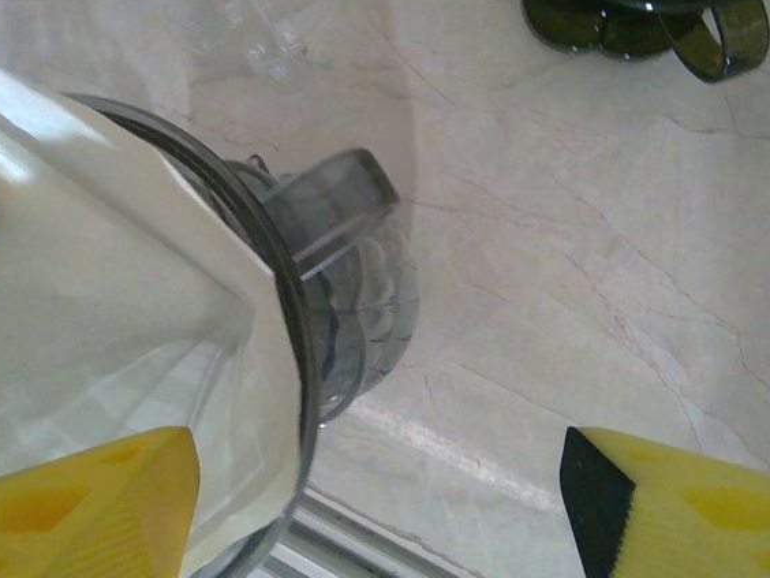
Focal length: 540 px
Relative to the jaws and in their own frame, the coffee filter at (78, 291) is 6.5 centimeters left, 1.4 centimeters up and 3.2 centimeters forward.
